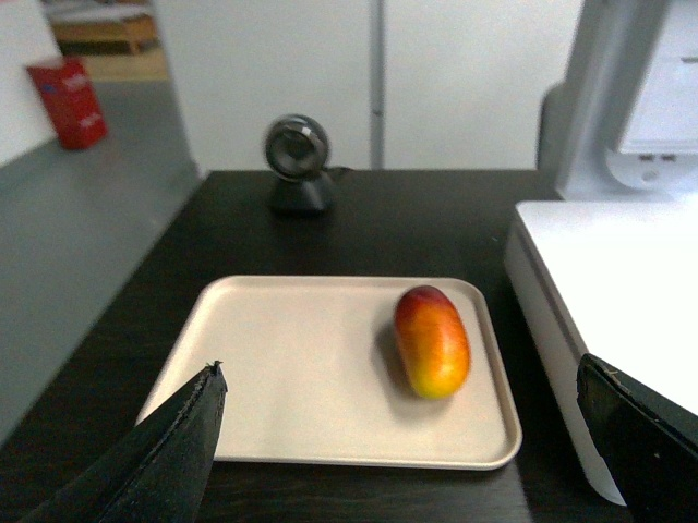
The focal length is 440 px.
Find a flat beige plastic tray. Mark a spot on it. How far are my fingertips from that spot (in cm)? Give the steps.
Where the fingertips would meet: at (398, 370), depth: about 10.0 cm
Flat beige plastic tray: at (273, 372), depth: about 40.3 cm
Forward = object depth - fingertip depth = 40.3 - 10.0 = 30.3 cm
Right of the fingertips: about -8.9 cm
Down from the fingertips: about 7.0 cm
Total distance = sqrt(forward^2 + right^2 + down^2) = sqrt(30.3^2 + (-8.9)^2 + 7.0^2) = 32.3 cm
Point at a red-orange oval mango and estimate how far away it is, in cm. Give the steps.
Position in the image: (432, 340)
Opposite edges: (400, 352), (465, 331)
Apparent size = sqrt((465 - 400)^2 + (352 - 331)^2) = 68 px
Actual size: about 5.8 cm
Depth = focal length * actual size / apparent size = 440 * 5.8 / 68 = 37.5 cm
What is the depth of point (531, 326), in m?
0.41
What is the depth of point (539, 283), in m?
0.39
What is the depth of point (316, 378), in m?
0.40
